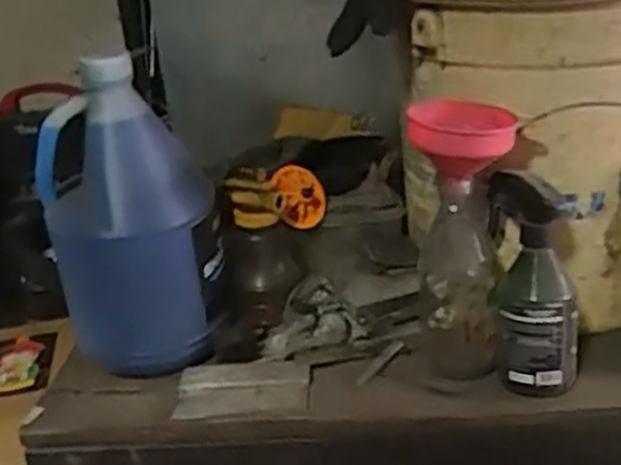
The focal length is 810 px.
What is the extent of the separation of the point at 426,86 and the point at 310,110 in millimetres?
286

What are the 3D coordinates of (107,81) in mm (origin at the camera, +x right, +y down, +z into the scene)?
(-162, -120, 652)

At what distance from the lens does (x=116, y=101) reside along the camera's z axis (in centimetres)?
66.0

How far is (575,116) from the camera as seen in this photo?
64.5cm

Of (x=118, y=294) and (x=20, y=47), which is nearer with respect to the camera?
(x=118, y=294)

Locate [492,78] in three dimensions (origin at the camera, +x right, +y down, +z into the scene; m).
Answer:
(0.146, -0.124, 0.648)

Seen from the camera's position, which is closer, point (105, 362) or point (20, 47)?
point (105, 362)

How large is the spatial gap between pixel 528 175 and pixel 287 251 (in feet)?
0.81

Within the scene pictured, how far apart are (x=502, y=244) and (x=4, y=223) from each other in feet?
2.57

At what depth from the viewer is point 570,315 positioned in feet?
2.04

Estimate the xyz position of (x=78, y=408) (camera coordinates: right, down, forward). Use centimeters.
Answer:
(-19.9, 15.2, 70.2)

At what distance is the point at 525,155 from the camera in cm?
66.2

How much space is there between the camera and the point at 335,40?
0.68 meters

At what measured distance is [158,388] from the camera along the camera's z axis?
0.71 metres

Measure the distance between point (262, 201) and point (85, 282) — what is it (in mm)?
169

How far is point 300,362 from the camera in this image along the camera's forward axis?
2.347 feet

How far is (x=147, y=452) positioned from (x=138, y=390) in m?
0.06

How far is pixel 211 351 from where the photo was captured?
749 mm

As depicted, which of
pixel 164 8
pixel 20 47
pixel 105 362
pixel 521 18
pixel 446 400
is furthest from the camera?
pixel 20 47

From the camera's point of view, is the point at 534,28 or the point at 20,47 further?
the point at 20,47

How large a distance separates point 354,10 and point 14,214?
73.3 centimetres

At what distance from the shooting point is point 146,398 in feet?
2.32

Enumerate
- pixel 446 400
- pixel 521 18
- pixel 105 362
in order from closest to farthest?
pixel 521 18, pixel 446 400, pixel 105 362
